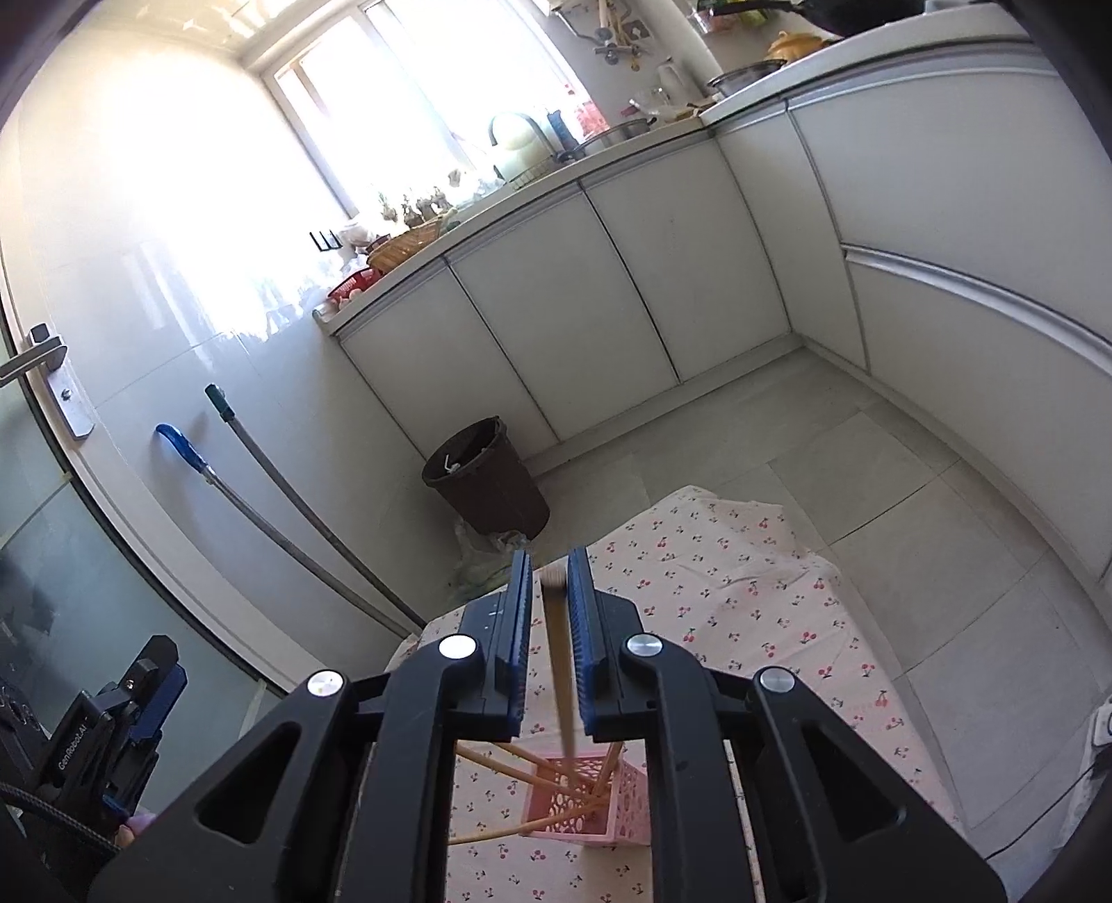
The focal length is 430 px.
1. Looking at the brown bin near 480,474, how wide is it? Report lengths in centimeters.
21.2 centimeters
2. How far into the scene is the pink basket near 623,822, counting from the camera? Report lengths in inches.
Depth: 8.8 inches.
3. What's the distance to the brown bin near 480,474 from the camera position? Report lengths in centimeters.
About 100.6 centimeters from the camera.
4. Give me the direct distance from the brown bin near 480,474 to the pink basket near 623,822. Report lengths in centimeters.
Best guess: 84.2 centimeters.
